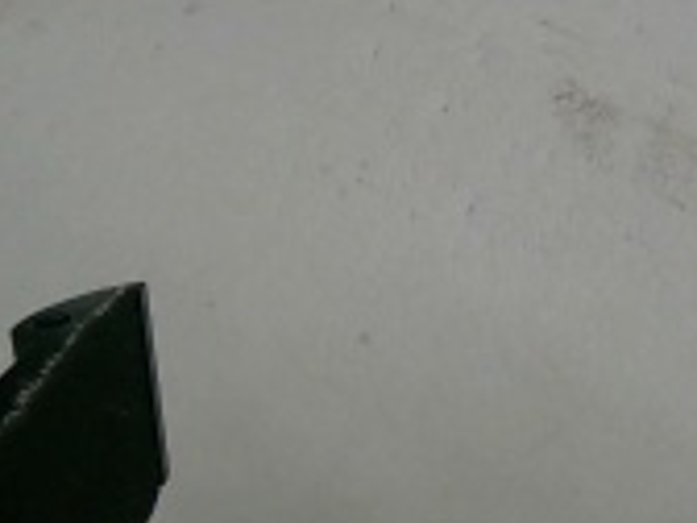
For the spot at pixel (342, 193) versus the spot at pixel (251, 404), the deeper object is the spot at pixel (342, 193).
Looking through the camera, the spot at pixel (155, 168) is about twenty-two centimetres away.
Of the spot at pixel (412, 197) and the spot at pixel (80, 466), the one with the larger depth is the spot at pixel (412, 197).
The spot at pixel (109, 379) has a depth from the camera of nine centimetres.
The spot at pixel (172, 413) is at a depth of nineteen centimetres.
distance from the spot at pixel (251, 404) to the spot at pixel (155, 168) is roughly seven centimetres
